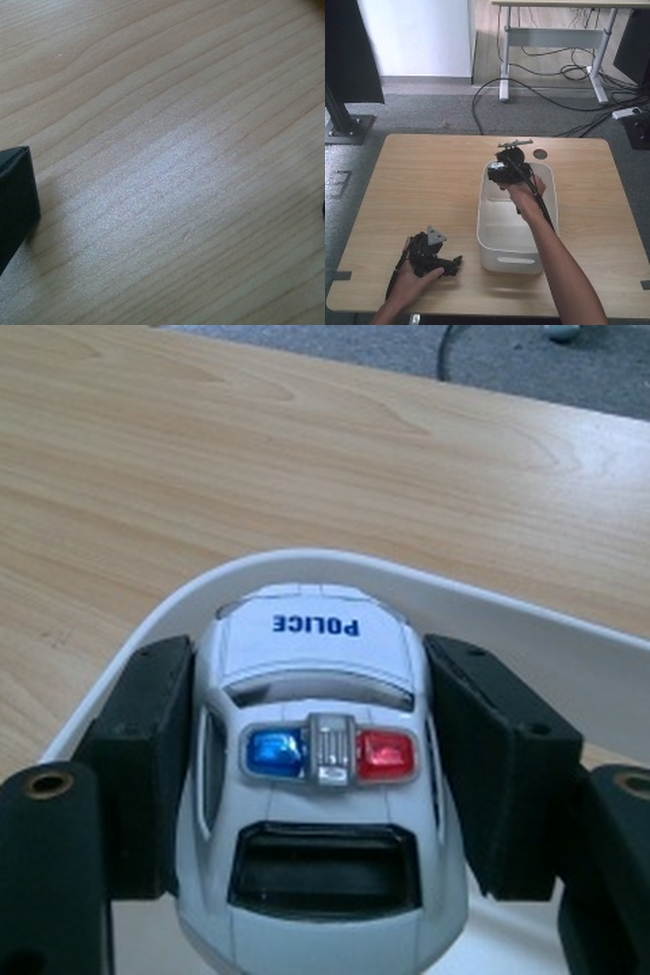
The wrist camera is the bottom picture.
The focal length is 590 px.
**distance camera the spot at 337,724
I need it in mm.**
79 mm.

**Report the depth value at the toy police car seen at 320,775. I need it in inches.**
3.0 in.

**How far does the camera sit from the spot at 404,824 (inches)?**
3.0 in.

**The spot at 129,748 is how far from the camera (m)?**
0.069 m.

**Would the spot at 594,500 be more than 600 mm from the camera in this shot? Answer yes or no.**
No.

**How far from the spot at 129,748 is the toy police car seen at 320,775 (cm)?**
2.4 cm.

